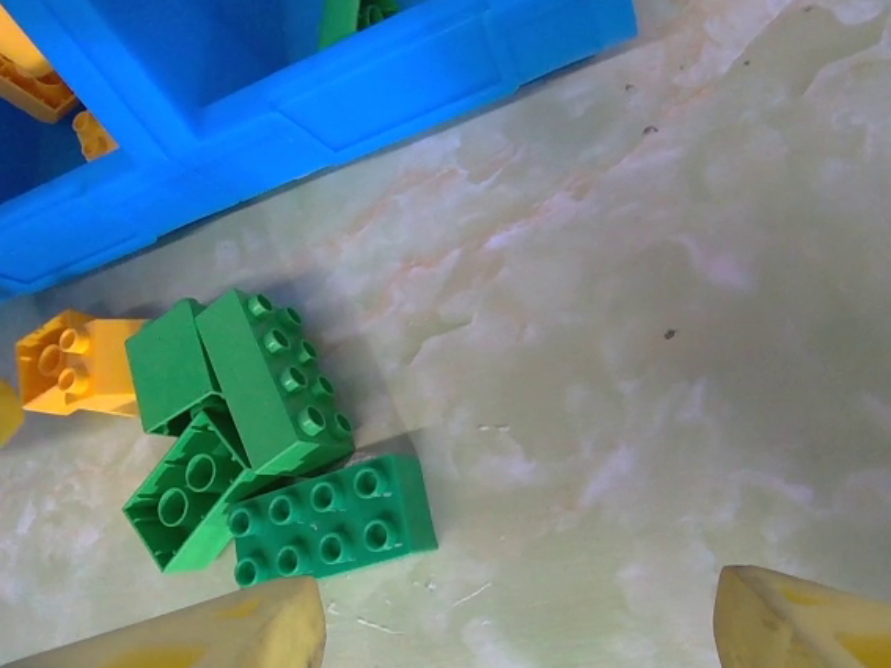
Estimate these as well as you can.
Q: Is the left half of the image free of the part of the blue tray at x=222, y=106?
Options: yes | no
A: no
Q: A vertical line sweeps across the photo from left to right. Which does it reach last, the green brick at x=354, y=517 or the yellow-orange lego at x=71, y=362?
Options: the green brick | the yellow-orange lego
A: the green brick
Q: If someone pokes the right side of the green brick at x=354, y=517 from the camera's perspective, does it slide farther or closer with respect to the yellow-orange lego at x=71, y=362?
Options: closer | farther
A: closer
